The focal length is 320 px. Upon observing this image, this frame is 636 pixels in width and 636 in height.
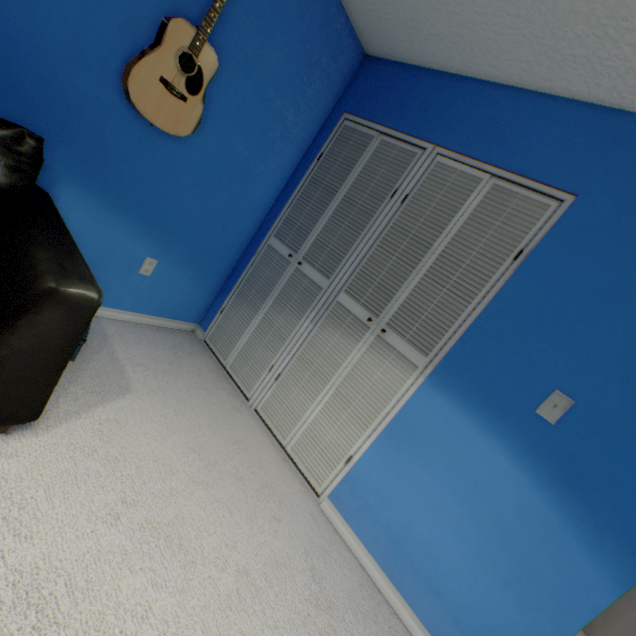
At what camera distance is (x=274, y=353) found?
7.44 feet

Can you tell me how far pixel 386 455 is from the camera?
5.67 feet

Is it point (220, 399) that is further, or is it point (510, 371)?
point (220, 399)

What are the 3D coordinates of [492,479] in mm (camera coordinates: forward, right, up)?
(1460, 801, -741)

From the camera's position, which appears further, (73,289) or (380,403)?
(380,403)

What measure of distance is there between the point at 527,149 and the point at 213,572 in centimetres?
238

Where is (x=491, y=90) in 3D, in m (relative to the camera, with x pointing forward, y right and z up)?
(1.76, 0.96, 1.26)

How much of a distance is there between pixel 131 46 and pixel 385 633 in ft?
9.65

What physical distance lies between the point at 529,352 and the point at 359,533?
4.23 ft

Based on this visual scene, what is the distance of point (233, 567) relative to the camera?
1.28 metres

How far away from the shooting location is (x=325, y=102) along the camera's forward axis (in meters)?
2.29

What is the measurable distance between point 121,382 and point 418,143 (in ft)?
7.33

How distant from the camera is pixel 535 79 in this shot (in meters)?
1.58

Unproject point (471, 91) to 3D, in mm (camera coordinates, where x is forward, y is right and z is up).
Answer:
(1823, 880, 1296)

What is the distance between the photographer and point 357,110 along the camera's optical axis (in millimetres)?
2234

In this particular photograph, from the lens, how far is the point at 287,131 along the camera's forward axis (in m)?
2.23

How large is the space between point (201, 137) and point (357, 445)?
2037 millimetres

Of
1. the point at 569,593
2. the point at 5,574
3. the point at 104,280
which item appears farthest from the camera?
the point at 104,280

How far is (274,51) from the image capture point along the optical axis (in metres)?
1.88

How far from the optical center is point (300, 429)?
2049mm

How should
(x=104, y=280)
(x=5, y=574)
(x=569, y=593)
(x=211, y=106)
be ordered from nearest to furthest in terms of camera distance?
1. (x=5, y=574)
2. (x=569, y=593)
3. (x=211, y=106)
4. (x=104, y=280)

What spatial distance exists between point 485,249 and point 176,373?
201 centimetres
